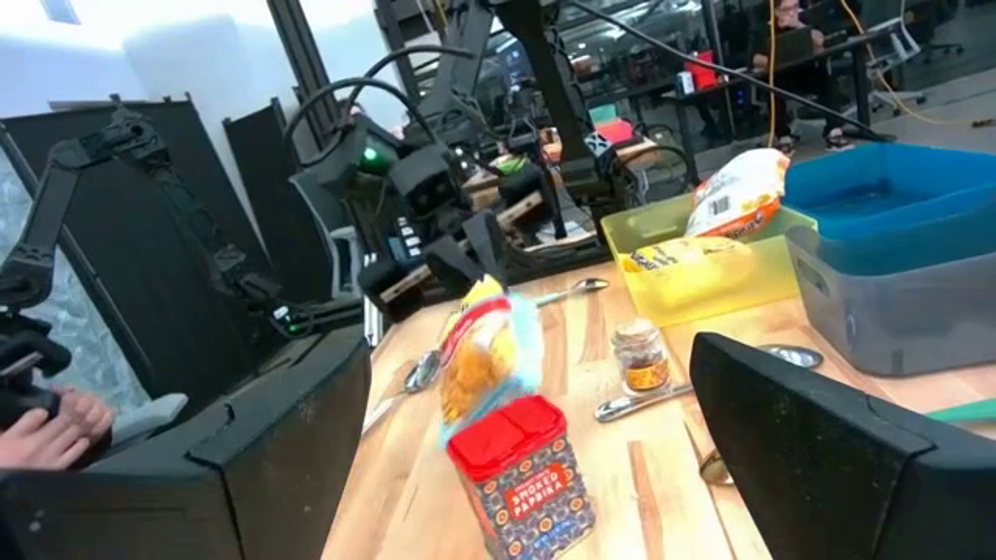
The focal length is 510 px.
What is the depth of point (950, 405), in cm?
31.4
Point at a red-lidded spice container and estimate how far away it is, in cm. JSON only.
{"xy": [509, 451], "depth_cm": 27.6}
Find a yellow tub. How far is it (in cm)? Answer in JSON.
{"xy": [682, 293], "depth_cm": 50.1}
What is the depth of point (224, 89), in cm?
354.2
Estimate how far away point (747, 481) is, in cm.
8.9
